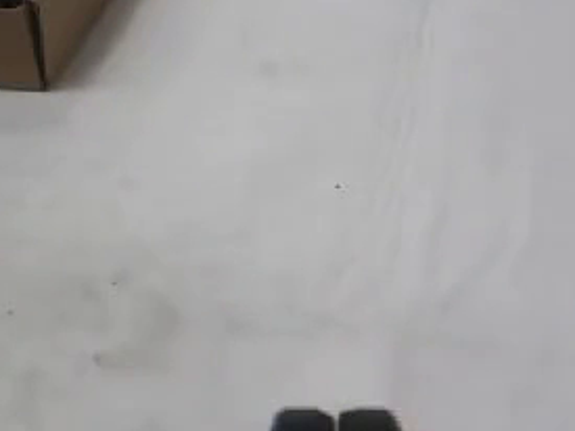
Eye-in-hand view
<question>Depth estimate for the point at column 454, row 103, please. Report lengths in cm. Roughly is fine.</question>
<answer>41 centimetres</answer>
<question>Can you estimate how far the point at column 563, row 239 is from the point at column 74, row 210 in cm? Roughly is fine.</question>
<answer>17 centimetres</answer>
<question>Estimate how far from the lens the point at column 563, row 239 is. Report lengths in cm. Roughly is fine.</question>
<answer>34 centimetres</answer>
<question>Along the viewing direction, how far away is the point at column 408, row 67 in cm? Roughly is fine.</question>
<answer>43 centimetres</answer>
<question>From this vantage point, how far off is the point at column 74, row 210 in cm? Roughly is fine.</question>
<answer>37 centimetres</answer>
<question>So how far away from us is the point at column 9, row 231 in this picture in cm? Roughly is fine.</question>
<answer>36 centimetres</answer>
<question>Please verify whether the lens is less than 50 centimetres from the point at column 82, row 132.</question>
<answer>Yes</answer>
